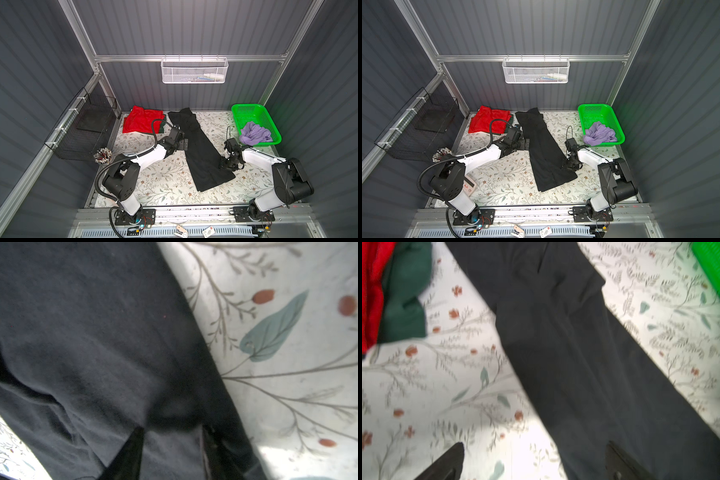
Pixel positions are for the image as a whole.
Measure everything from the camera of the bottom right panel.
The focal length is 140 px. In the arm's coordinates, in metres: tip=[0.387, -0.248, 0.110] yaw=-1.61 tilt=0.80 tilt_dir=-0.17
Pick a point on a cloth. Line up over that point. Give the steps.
Cloth: pixel (572, 352)
Spot straight below the gripper: (523, 436)
Gap right in the image ≈ 0.075 m
Gap up in the image ≈ 0.111 m
Image right, in the arm's axes = (cos(yaw), sin(yaw)) = (cos(-1.61), sin(-1.61)) = (-0.039, -0.999)
Image up, in the arm's axes = (-sin(yaw), cos(yaw)) = (0.999, -0.039)
Move = gap right · image right + gap up · image up = 0.075 · (-0.039, -0.999) + 0.111 · (0.999, -0.039) = (0.108, -0.079) m
Goal = tip + move = (0.387, -0.248) + (0.108, -0.079) = (0.495, -0.327) m
Length of the move = √(0.108² + (-0.079)²) = 0.134 m
Lined up before the move (within 0.02 m)? 0.134 ≥ 0.02, so no
